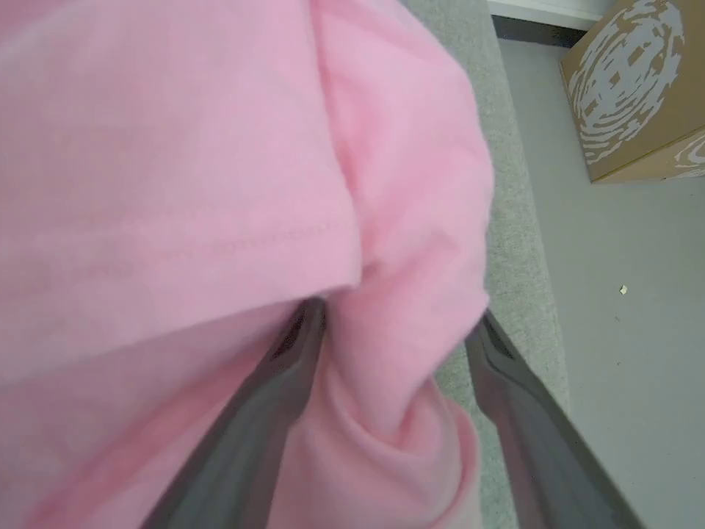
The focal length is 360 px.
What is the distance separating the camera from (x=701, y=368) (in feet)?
1.768

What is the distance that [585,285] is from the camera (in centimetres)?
56.1

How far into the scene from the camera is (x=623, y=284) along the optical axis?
1.882ft

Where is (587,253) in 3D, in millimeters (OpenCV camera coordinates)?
(400, -18, 575)

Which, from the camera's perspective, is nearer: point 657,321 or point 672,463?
point 672,463

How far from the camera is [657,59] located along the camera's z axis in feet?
1.486

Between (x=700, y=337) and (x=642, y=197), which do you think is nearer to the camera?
(x=700, y=337)

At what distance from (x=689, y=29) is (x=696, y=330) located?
0.479 meters

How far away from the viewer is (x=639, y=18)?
46.6 cm

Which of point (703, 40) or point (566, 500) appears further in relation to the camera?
point (703, 40)

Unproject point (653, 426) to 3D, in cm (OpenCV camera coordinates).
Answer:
(45.3, 24.6, 49.1)

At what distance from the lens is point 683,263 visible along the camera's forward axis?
1.961 ft

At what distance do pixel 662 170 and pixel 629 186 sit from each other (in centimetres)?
5.6

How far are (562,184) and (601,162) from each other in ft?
0.245

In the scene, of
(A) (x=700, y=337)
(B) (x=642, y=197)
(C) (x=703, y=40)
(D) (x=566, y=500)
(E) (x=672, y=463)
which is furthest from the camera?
(B) (x=642, y=197)

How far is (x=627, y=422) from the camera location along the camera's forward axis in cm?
49.0

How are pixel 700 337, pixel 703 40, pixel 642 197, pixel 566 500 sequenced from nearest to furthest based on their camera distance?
pixel 566 500 < pixel 703 40 < pixel 700 337 < pixel 642 197

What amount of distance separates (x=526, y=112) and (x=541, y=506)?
2.236ft

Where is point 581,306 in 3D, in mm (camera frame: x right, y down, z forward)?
(366, 67, 543)

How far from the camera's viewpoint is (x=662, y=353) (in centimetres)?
54.0

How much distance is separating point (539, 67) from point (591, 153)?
0.186m

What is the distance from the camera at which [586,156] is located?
60.2 centimetres

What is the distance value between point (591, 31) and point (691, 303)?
50.5 centimetres
